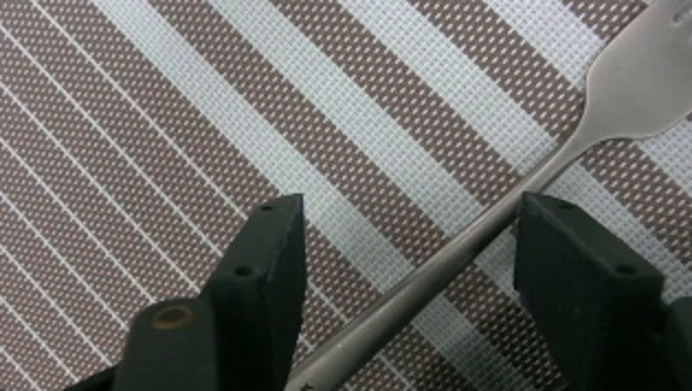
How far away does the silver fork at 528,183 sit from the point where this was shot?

0.112 m.

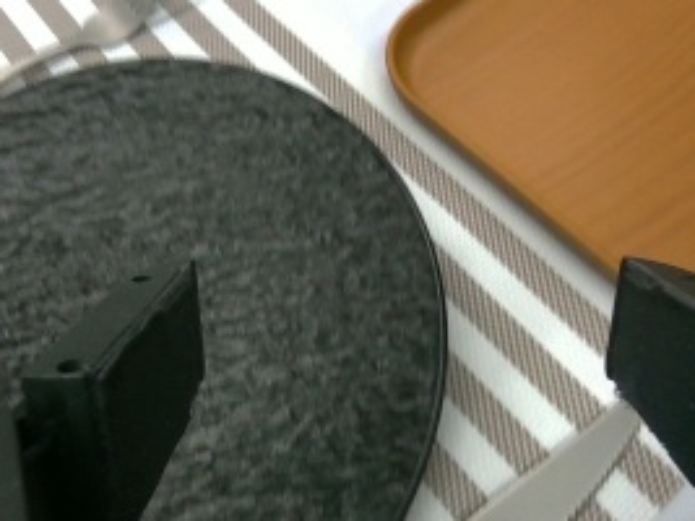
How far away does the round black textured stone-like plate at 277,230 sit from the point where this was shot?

0.187 m.

